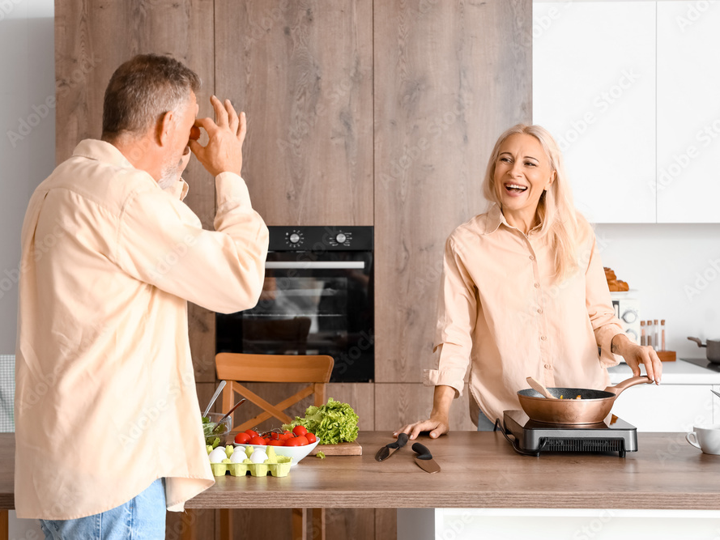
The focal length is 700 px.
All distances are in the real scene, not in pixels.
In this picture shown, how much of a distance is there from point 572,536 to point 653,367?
525 millimetres

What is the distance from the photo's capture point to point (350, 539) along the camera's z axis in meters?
3.00

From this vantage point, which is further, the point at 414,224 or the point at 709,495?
the point at 414,224

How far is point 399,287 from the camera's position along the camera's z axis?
2.99 meters

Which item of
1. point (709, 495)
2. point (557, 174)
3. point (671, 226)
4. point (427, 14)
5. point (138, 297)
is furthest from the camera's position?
point (671, 226)

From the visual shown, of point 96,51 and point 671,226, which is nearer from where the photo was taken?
point 96,51

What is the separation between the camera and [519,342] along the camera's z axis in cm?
201

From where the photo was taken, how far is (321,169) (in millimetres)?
2985

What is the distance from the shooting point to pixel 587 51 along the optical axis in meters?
3.26

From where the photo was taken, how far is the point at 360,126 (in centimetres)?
298

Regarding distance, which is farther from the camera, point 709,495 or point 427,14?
point 427,14

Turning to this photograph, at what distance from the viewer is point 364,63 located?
2973 millimetres

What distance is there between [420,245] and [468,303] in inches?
36.8

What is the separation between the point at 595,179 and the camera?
328cm

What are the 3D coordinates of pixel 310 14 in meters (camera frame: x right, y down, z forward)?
(-0.21, -1.09, 2.97)

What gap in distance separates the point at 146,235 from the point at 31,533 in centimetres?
275

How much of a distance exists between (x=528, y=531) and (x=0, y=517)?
4.75 feet

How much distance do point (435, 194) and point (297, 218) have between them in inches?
23.6

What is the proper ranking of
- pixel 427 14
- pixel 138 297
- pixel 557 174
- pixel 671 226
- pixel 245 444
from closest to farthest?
pixel 138 297
pixel 245 444
pixel 557 174
pixel 427 14
pixel 671 226

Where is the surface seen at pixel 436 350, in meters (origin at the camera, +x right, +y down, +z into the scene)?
(0.22, 0.23, 2.01)

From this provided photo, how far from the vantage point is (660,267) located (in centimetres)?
367

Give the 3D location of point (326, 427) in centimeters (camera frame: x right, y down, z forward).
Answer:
(-8, 38, 169)

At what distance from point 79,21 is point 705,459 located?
113 inches
